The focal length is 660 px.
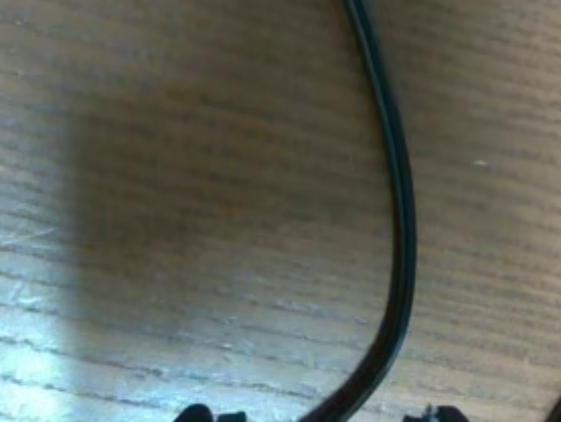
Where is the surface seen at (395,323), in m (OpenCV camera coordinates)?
(0.025, 0.024, 0.140)

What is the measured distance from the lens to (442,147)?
13.9cm

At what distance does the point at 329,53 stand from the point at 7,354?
86mm

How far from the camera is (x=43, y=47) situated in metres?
0.126

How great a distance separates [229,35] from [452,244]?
0.210ft

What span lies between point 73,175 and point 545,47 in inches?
4.02

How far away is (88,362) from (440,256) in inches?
2.99

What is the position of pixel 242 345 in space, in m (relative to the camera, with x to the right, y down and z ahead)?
(-0.008, 0.028, 0.137)

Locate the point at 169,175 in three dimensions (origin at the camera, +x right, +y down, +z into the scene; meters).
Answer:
(-0.022, -0.007, 0.131)

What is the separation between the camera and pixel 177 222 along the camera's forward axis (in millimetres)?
132

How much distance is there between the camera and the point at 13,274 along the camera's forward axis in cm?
12.9

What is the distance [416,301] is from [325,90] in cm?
4.9

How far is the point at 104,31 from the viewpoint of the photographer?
0.418ft

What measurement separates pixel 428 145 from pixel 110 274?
70mm

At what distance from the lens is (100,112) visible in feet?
0.422

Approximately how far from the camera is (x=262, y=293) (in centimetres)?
13.6

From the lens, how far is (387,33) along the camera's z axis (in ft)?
0.442

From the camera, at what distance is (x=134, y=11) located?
0.419 feet

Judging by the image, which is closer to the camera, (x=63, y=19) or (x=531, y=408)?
(x=63, y=19)
